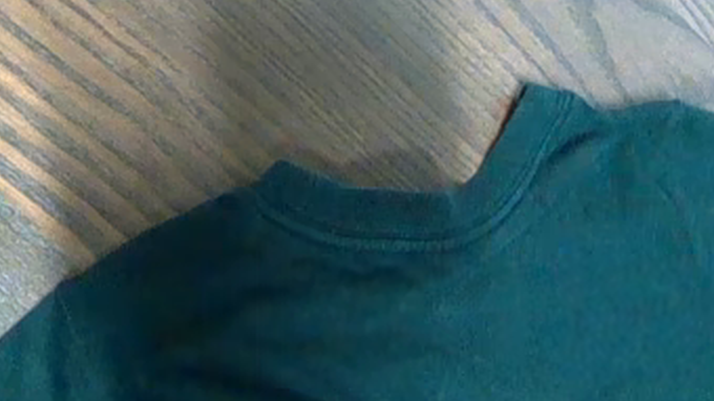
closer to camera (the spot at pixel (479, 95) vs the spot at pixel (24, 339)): The spot at pixel (24, 339).
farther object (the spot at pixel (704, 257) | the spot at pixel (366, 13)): The spot at pixel (704, 257).
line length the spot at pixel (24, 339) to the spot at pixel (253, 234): 0.09m.
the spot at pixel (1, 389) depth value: 0.20m.
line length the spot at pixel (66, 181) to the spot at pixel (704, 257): 0.30m.
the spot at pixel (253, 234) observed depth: 0.25m.
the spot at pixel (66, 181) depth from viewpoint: 0.22m.
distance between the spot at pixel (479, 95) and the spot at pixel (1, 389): 0.22m.
